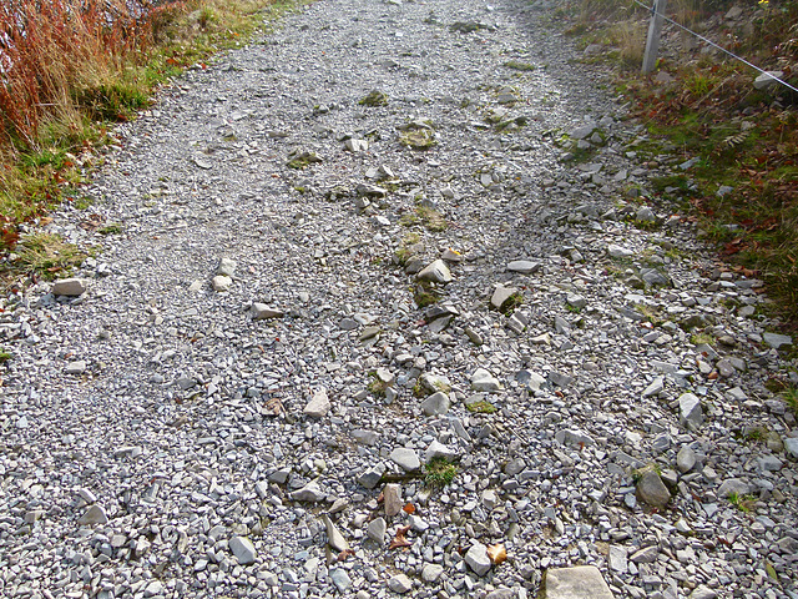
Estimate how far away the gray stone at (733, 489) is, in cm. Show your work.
Edge pixels: (717, 492), (750, 489)
True span: about 21.0 cm
Span in pixels = sqrt((750 - 717)^2 + (492 - 489)^2) = 33 px
Focal length: about 520 px
Depth = focal length * true span / span in pixels = 520 * 21.0 / 33 = 330.9 cm
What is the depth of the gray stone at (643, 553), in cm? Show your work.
Edge pixels: (630, 559), (658, 552)
True span: about 16.4 cm
Span in pixels = sqrt((658 - 630)^2 + (559 - 552)^2) = 29 px
Depth = focal length * true span / span in pixels = 520 * 16.4 / 29 = 294.1 cm
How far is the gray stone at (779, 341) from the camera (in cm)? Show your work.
Edge pixels: (762, 338), (792, 342)
True span: about 23.6 cm
Span in pixels = sqrt((792 - 762)^2 + (342 - 338)^2) = 30 px
Depth = focal length * true span / span in pixels = 520 * 23.6 / 30 = 409.1 cm
